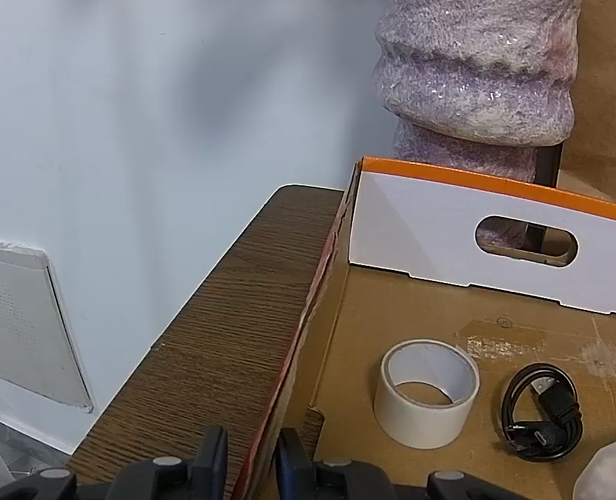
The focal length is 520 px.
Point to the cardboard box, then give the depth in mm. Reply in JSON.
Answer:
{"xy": [427, 237], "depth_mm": 319}

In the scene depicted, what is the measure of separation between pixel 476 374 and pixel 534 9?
0.651 ft

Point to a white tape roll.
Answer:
(424, 402)

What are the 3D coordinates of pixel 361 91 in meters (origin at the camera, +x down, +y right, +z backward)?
(-0.138, 0.048, -0.433)

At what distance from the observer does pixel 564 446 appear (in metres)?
0.206

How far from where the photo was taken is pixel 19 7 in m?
0.472

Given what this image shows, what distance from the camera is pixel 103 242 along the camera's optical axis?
2.001ft

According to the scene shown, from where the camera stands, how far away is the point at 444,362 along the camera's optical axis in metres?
0.238

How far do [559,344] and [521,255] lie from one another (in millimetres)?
65

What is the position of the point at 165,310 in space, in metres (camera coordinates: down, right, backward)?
(0.075, -0.182, -0.636)

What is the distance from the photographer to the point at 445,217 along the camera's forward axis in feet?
1.027

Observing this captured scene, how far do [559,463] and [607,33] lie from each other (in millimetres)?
285

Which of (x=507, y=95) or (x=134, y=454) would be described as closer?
(x=134, y=454)

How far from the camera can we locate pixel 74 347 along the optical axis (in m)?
0.741

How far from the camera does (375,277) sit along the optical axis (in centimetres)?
32.9

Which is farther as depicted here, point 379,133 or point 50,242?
point 50,242

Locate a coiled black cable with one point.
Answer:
(541, 420)

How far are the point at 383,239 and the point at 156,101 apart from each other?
29.8cm

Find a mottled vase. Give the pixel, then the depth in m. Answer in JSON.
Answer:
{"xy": [475, 40], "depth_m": 0.260}

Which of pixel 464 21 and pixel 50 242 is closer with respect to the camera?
pixel 464 21

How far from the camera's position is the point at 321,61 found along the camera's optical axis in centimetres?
42.9
